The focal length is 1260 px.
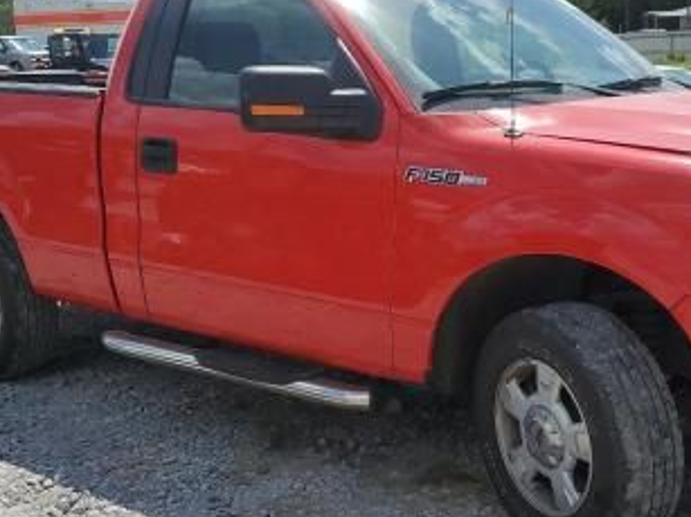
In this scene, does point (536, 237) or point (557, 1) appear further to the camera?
point (557, 1)

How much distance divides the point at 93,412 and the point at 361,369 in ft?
5.81

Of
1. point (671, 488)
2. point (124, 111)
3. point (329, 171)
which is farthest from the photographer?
point (124, 111)

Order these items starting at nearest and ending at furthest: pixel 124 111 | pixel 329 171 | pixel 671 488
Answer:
pixel 671 488
pixel 329 171
pixel 124 111

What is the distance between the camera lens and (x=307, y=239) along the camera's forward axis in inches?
180

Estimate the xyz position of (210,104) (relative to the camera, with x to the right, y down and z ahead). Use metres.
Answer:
(-0.52, -0.60, 4.97)

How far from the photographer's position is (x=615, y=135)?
12.7ft

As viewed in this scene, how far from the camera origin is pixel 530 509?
403 cm

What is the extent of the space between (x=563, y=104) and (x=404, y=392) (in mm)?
1441

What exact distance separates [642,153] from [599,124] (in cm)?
33

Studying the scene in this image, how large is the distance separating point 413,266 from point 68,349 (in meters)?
2.80

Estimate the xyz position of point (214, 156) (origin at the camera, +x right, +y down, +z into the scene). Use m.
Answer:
(-0.50, -0.39, 4.86)

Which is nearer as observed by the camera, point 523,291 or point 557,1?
point 523,291

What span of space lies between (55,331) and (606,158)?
3.36 metres

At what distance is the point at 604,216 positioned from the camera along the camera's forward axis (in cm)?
370

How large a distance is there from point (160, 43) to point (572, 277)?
2110mm

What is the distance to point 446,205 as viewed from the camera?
412 centimetres

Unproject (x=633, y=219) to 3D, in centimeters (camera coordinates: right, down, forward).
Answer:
(84, -12, 363)

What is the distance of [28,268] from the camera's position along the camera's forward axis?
5.93 meters

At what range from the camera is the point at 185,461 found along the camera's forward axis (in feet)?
16.8

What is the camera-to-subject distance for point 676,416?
3744mm

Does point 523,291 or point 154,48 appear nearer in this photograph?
point 523,291

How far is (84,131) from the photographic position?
213 inches
